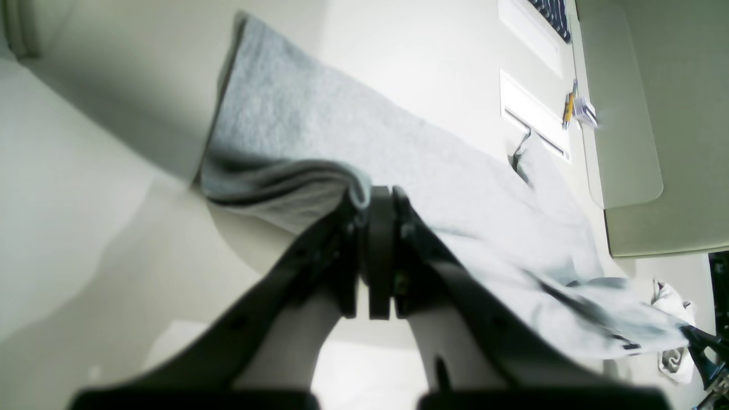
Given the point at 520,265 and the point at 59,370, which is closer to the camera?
the point at 59,370

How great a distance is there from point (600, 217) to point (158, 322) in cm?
77.4

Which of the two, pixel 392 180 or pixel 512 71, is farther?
pixel 512 71

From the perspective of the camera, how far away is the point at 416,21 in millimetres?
419

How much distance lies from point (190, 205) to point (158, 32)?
144 millimetres

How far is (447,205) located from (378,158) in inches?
4.36

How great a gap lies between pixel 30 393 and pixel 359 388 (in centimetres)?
20.8

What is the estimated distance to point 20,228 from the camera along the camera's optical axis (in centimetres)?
17.8

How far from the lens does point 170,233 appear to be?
215 millimetres

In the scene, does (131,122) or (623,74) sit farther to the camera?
(623,74)

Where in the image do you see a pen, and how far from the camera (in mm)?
[568,110], 661 mm

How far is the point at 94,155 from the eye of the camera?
205 millimetres

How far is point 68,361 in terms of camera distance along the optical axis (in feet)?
0.575

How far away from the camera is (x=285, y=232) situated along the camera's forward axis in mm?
255

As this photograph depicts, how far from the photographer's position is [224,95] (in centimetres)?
25.8

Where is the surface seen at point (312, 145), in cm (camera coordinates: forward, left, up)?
(28.9, 5.4, 5.9)

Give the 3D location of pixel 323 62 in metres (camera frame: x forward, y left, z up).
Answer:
(0.317, 0.049, 0.150)

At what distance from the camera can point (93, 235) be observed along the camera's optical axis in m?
0.194
